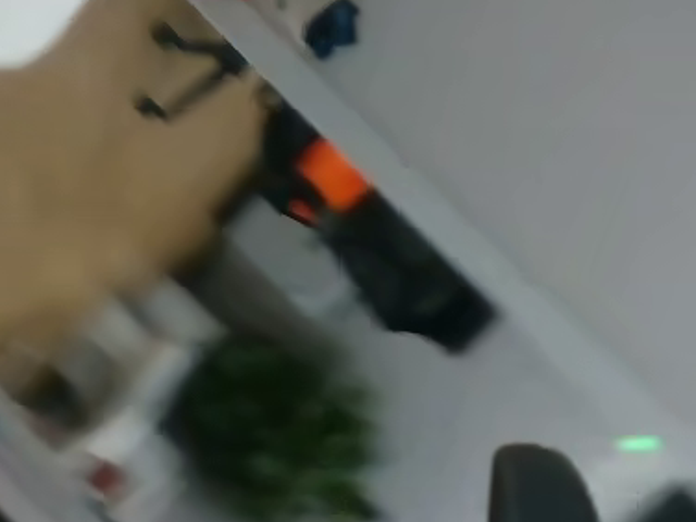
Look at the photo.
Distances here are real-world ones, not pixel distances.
Q1. Checking: how far is the point at [136, 167] from the point at [86, 97]? Reply in plain English.
A1. Straight-line distance, the point at [136, 167] to the point at [86, 97]: 0.58 m.

Q2. What's the as-the-crow-flies distance from the point at [622, 300] to the plant located at [278, 434]? Use a full sentence.
A2. distance from the point at [622, 300] to the plant located at [278, 434] is roughly 3.04 m

